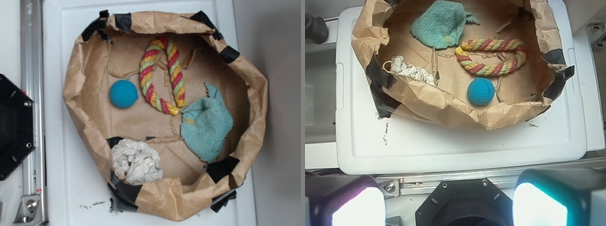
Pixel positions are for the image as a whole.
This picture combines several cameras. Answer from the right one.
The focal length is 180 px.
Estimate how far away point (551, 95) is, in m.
0.177
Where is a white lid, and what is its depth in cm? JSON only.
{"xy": [461, 144], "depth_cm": 28.1}
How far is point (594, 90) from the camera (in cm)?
28.9
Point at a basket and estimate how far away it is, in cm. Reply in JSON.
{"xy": [440, 102], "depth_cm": 18.2}
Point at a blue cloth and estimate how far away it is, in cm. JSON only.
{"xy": [439, 25], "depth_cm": 27.7}
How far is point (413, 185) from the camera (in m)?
0.284
